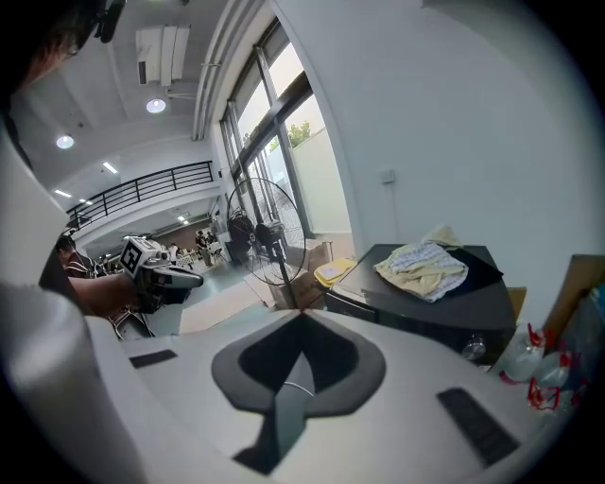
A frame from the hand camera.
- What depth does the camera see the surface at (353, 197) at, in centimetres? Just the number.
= 109
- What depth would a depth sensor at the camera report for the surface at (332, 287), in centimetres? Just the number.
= 53
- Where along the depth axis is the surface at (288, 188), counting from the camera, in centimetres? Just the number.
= 215
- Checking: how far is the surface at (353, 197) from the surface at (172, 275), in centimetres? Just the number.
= 117
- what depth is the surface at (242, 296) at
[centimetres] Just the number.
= 222
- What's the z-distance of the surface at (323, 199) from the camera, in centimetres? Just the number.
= 176
